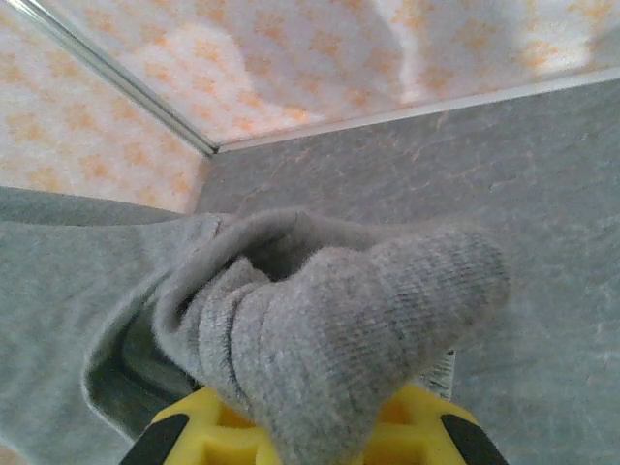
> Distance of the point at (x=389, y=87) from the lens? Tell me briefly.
Its depth is about 66.2 cm.
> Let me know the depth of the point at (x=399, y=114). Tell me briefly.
That's 68.3 cm.
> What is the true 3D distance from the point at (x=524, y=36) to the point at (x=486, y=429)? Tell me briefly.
About 51.4 cm, straight-line.
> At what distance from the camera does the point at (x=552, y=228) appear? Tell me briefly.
The point at (x=552, y=228) sits about 47.3 cm away.
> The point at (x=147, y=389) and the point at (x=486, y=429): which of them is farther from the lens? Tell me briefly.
That would be the point at (x=486, y=429).
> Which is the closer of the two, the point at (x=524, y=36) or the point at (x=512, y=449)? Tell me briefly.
The point at (x=512, y=449), it seems.
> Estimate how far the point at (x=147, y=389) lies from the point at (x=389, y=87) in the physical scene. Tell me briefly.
Just about 65.2 cm.
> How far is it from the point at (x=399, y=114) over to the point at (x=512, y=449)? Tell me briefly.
Straight line: 52.8 cm.
